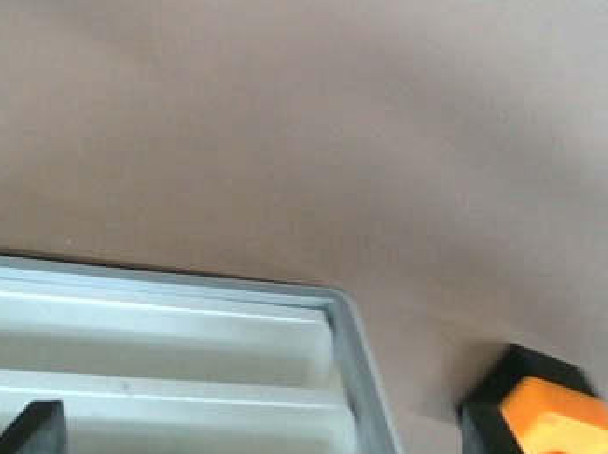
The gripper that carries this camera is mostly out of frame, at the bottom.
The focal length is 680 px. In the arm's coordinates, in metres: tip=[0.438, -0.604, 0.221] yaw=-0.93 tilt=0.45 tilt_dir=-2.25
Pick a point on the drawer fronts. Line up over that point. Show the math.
Drawer fronts: pixel (93, 404)
Going straight down, the gripper lands at: (232, 91)
Offset right in the image ≈ -0.082 m
Offset up in the image ≈ -0.123 m
Image right, in the arm's axes = (cos(yaw), sin(yaw)) = (cos(-0.93), sin(-0.93)) = (0.598, -0.802)
Image up, in the arm's axes = (-sin(yaw), cos(yaw)) = (0.802, 0.598)
Move = offset right × image right + offset up × image up = -0.082 × (0.598, -0.802) + (-0.123) × (0.802, 0.598) = (-0.148, -0.008) m
Target = tip + move = (0.438, -0.604) + (-0.148, -0.008) = (0.290, -0.612) m
Length of the move = √((-0.148)² + (-0.008)²) = 0.148 m
Lined up before the move (within 0.02 m)? 0.148 ≥ 0.02, so no
